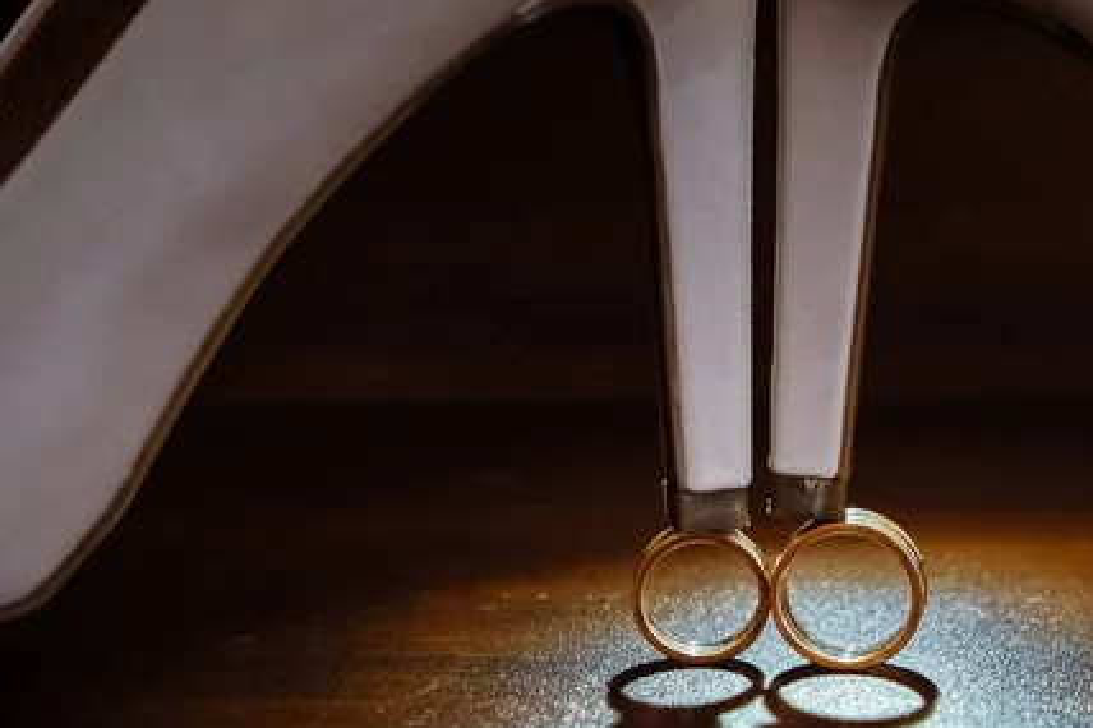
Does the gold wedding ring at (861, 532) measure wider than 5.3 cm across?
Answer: No
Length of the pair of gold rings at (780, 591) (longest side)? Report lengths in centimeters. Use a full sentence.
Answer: Based on the photo, the length of the pair of gold rings at (780, 591) is estimated at 4.1 cm.
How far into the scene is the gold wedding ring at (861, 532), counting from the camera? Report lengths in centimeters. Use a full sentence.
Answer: The camera sees the gold wedding ring at (861, 532) at a depth of 35.5 cm.
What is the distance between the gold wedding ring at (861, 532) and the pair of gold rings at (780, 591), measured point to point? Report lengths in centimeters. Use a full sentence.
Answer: The actual distance between the gold wedding ring at (861, 532) and the pair of gold rings at (780, 591) is close to 1.5 cm.
